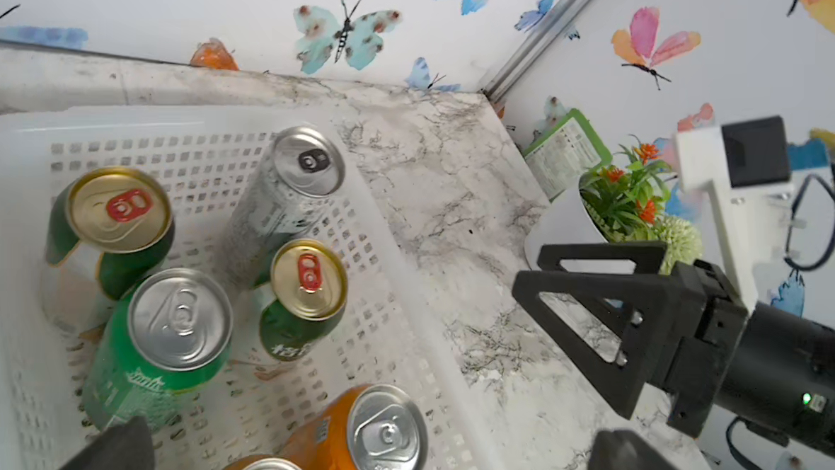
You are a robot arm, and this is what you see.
**Question:** A card covers exactly one half of the image, left or right. Which half must it be if the bright green can at x=166, y=338 is showing?
A) right B) left
**Answer:** A

**Question:** Which side of the bright green can at x=166, y=338 is the inner side, facing the silver can at x=298, y=176, in the image, right or left?
A) right B) left
**Answer:** A

